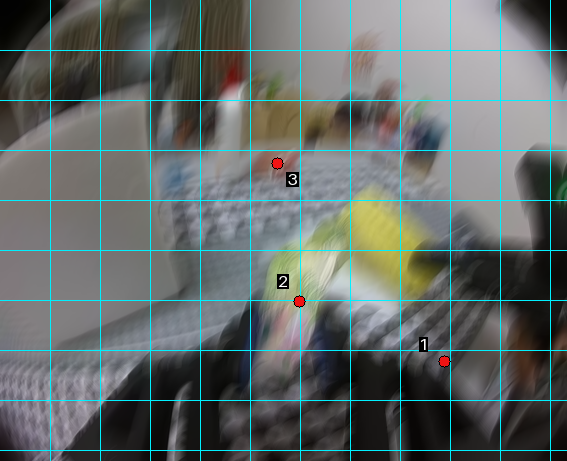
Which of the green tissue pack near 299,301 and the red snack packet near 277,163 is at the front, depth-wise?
The green tissue pack, by the look of it.
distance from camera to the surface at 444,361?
I'd estimate 14.4 cm.
